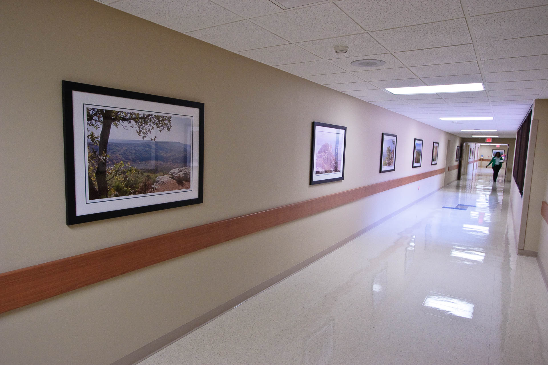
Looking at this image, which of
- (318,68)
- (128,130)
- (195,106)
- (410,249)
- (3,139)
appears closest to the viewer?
(3,139)

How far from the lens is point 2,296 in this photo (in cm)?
172

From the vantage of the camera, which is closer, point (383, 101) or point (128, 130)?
point (128, 130)

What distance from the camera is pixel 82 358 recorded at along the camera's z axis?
212 centimetres

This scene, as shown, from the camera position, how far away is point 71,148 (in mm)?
1941

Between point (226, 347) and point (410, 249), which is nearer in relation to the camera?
point (226, 347)

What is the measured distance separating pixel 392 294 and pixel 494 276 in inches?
69.8

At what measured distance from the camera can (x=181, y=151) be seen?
2.62 meters

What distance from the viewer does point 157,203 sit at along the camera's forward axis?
250cm

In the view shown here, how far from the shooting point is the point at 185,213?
9.04 ft

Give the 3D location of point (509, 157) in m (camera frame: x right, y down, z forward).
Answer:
(14.29, -1.53, 19.33)

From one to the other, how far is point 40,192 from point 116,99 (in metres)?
0.75

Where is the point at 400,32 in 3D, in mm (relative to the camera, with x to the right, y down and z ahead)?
(901, -1077, 2275)

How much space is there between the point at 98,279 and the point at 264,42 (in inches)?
85.9

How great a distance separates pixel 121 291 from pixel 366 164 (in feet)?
16.2

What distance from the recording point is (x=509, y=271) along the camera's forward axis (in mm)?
4590

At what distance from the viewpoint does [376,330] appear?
301 centimetres

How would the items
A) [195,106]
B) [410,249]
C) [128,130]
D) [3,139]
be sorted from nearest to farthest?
[3,139]
[128,130]
[195,106]
[410,249]

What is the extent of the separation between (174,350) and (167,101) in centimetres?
202

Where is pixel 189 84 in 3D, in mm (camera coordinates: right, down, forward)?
(-707, -822, 2668)

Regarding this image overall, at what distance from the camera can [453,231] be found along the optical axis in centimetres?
664

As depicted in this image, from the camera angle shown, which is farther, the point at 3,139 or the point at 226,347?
the point at 226,347

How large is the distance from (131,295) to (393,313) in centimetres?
255
